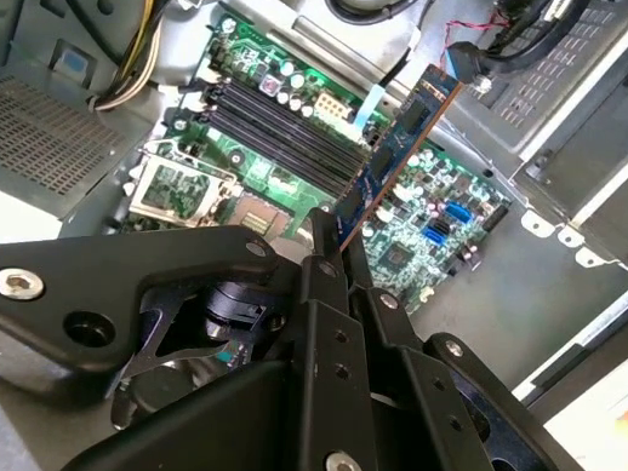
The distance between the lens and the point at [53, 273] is 7.4cm.
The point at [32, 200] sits 20.6cm from the camera.
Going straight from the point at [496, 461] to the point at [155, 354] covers 7.2cm.
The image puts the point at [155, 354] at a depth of 9.4cm.
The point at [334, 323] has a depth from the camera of 9.4cm.
